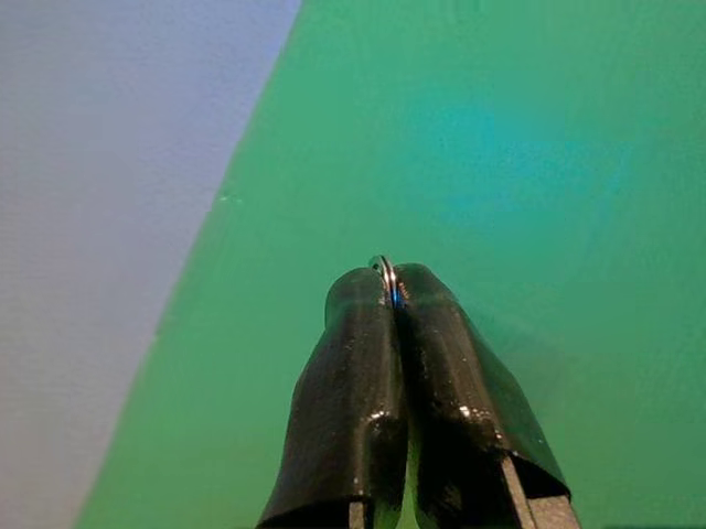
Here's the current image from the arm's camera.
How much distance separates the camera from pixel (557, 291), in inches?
approximately 4.7 in
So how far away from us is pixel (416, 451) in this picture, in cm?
approximately 6.6 cm
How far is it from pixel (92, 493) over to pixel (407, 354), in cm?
approximately 14.7 cm
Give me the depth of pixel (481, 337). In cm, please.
approximately 7.1 cm
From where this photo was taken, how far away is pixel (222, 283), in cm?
approximately 14.9 cm
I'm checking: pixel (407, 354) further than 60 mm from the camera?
yes
